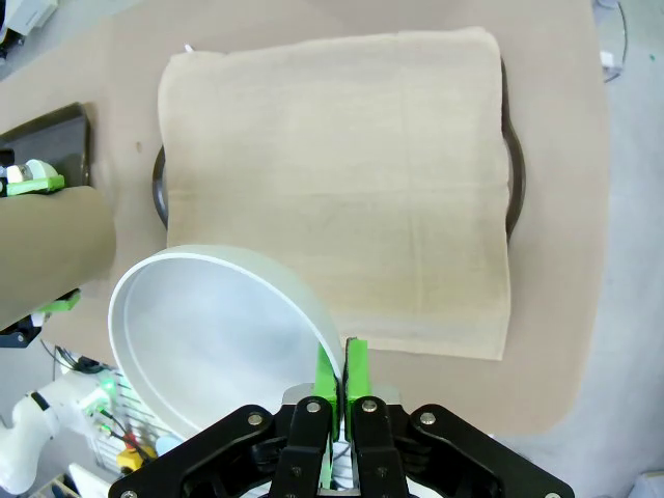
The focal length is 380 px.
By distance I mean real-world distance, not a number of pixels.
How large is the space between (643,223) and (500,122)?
1189 millimetres

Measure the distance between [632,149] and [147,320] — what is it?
148.5cm

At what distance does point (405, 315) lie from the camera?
392mm

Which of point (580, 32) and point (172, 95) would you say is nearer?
point (580, 32)

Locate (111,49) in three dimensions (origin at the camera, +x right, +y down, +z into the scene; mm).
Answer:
(-345, -324, 452)

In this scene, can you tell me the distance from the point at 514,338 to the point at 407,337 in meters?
0.123

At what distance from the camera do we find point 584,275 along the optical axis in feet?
1.148

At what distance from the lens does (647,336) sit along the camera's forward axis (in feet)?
3.550

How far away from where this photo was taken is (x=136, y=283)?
0.151 meters

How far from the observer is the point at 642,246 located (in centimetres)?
104.6

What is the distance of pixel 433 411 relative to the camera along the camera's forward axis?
0.103 m

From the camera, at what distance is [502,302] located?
355mm

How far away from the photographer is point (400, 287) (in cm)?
39.1

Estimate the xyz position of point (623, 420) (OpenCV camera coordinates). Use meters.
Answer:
(1.236, 0.697, 1.152)

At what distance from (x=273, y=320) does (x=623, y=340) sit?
1.516m

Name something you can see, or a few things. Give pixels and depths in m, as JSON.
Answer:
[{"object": "pale bowl", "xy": [208, 331], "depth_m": 0.169}]

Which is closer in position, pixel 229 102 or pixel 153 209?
pixel 229 102

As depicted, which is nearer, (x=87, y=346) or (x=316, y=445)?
(x=316, y=445)
